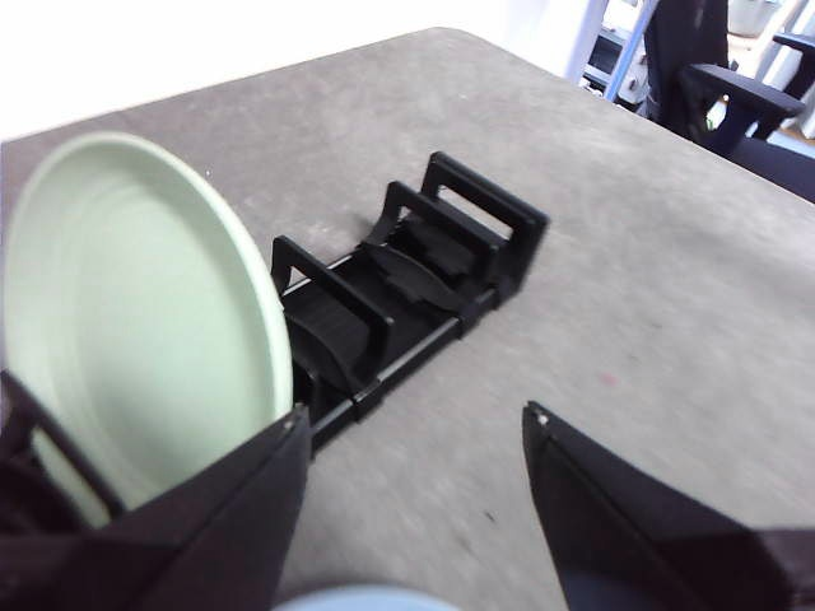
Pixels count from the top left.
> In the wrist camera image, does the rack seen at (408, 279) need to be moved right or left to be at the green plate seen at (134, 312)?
left
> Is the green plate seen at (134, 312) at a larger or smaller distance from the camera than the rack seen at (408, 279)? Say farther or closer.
closer
